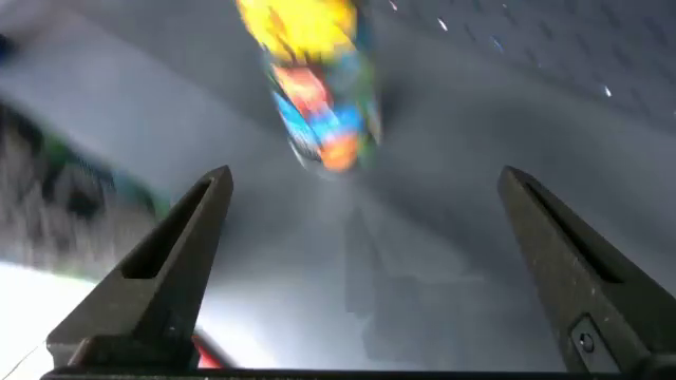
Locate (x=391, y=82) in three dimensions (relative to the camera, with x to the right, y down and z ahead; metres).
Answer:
(0.045, -0.087, 0.277)

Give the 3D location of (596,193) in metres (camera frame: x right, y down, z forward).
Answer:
(0.171, 0.001, 0.226)

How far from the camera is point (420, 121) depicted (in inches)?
10.26

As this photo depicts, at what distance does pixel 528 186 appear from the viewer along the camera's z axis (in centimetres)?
10.9

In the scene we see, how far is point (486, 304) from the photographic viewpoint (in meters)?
0.205

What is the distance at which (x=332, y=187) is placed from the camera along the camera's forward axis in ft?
0.809

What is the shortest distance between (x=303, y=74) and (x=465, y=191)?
0.443ft

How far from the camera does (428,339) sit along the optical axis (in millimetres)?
201

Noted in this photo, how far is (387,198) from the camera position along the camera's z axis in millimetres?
238

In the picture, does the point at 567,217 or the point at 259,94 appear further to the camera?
the point at 259,94

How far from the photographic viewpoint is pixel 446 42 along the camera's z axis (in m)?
0.287

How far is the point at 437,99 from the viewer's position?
26.7 cm

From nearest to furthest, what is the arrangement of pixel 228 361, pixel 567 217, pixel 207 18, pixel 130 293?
1. pixel 130 293
2. pixel 567 217
3. pixel 228 361
4. pixel 207 18

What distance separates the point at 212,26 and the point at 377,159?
21.4 cm

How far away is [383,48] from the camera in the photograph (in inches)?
11.55

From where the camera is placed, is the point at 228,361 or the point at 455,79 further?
the point at 455,79

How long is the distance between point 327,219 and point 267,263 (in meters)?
0.049

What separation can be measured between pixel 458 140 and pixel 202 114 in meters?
0.204

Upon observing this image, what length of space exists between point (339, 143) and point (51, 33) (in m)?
0.342

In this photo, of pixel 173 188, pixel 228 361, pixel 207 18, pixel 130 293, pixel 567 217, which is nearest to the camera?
pixel 130 293

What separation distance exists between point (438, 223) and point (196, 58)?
0.255 m

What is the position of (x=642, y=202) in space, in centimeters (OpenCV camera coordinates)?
(19.7, 0.7, 22.1)
